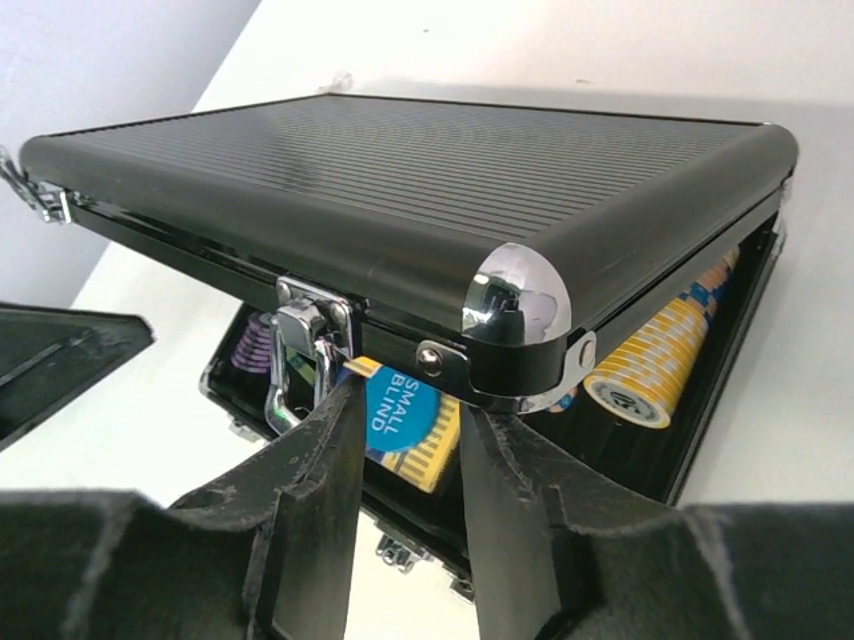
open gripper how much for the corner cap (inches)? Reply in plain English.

Measured across, the corner cap comes to 0.8in.

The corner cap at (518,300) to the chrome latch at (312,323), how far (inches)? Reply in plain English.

The estimated distance from the chrome latch at (312,323) to the corner cap at (518,300) is 1.9in.

